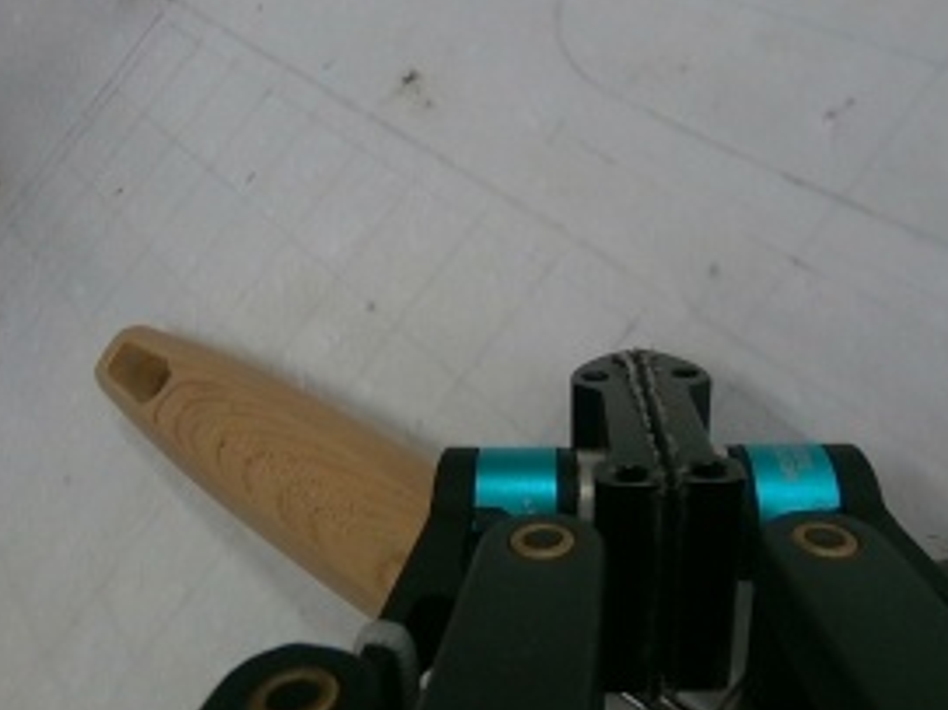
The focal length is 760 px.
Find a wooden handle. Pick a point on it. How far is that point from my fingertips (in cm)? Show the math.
Where the fingertips would meet: at (615, 435), depth ≈ 11.2 cm
Wooden handle: at (323, 484), depth ≈ 11.0 cm
Ahead = object depth - fingertip depth = 11.0 - 11.2 = -0.2 cm
Right of the fingertips ≈ -4.2 cm
Down from the fingertips ≈ 0.7 cm
Distance = √(ahead² + right² + down²) = √((-0.2)² + (-4.2)² + 0.7²) = 4.3 cm
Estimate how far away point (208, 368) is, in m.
0.145
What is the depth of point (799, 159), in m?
0.116
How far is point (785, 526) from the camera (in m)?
0.069
